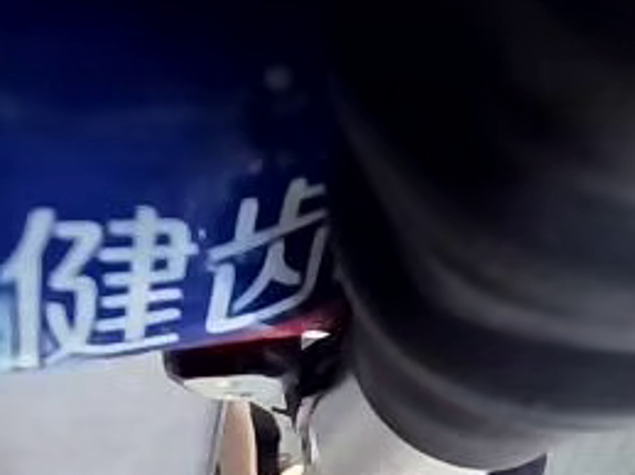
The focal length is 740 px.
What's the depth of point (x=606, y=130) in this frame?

0.05 meters

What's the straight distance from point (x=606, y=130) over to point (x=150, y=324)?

0.05 meters

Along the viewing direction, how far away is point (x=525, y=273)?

0.06 meters

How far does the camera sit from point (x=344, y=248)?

0.07 meters

